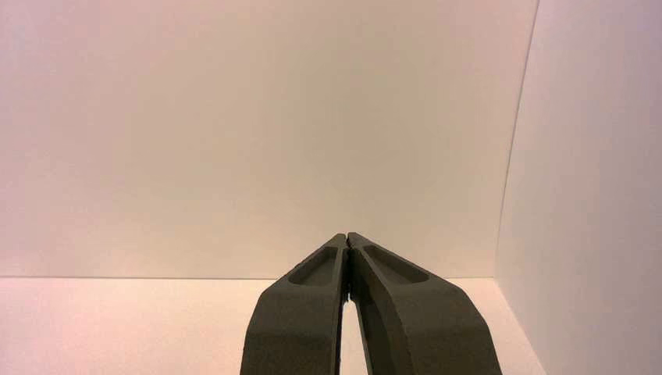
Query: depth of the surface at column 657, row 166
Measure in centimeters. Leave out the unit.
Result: 31.8
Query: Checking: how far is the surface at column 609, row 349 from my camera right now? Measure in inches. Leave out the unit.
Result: 14.6
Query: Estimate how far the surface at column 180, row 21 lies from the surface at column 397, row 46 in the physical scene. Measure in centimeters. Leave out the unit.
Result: 33.2
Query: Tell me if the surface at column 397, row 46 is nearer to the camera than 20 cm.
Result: no
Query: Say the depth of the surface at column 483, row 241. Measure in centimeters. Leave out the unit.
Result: 62.1
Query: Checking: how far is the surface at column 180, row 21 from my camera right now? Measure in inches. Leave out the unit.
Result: 19.8
